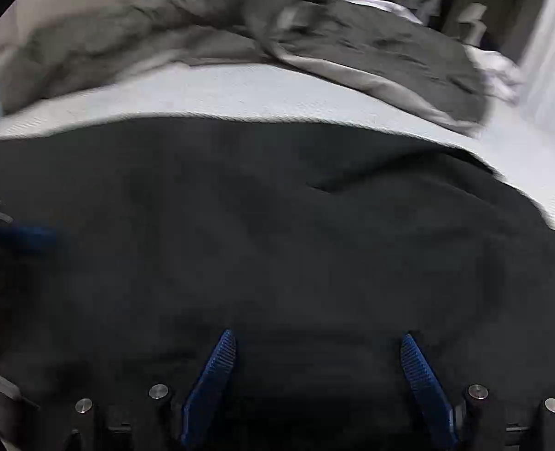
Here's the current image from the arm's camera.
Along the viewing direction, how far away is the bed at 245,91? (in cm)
45.6 centimetres
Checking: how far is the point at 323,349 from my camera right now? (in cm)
10.8 centimetres
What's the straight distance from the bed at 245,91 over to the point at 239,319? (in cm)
43.6 centimetres
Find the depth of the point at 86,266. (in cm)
13.6 centimetres
